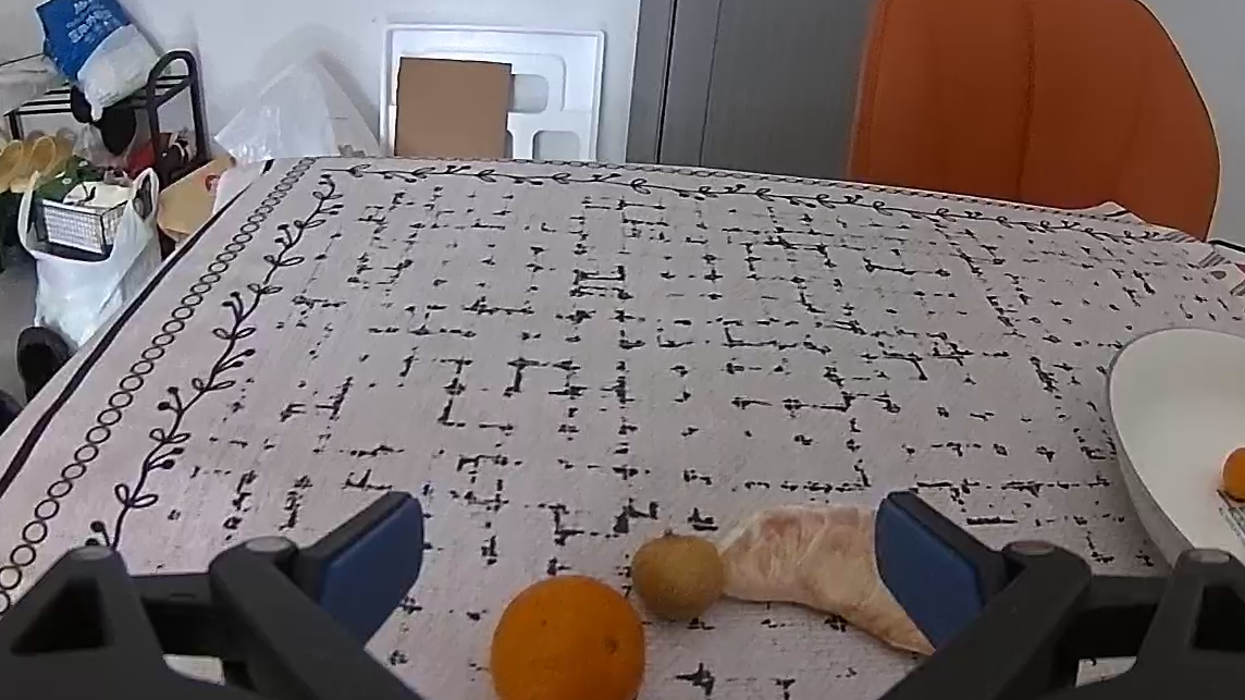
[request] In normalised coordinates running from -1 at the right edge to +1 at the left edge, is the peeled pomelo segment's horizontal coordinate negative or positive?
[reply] negative
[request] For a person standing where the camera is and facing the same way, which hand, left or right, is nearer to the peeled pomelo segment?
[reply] right
